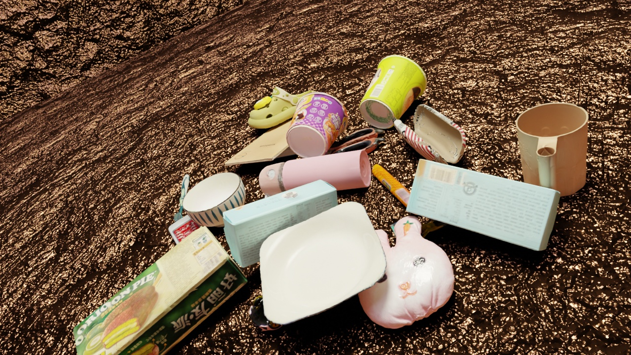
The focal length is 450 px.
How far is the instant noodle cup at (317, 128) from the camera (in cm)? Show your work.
Edge pixels: (315, 92), (315, 156)
True span ≈ 12.6 cm
Span in the image = 156 − 92 = 64 px
Depth = focal length × true span ÷ span in the image = 450 × 12.6 ÷ 64 = 88.6 cm
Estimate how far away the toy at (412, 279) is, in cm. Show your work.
Edge pixels: (405, 216), (405, 326)
True span ≈ 14.0 cm
Span in the image = 326 − 216 = 110 px
Depth = focal length × true span ÷ span in the image = 450 × 14.0 ÷ 110 = 57.3 cm
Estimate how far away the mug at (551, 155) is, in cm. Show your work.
Edge pixels: (561, 102), (561, 196)
True span ≈ 12.5 cm
Span in the image = 196 − 102 = 94 px
Depth = focal length × true span ÷ span in the image = 450 × 12.5 ÷ 94 = 59.8 cm
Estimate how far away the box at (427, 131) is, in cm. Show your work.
Edge pixels: (396, 119), (457, 162)
True span ≈ 13.0 cm
Span in the image = √((457 − 396)² + (162 − 119)²) = 75 px
Depth = focal length × true span ÷ span in the image = 450 × 13.0 ÷ 75 = 78.0 cm
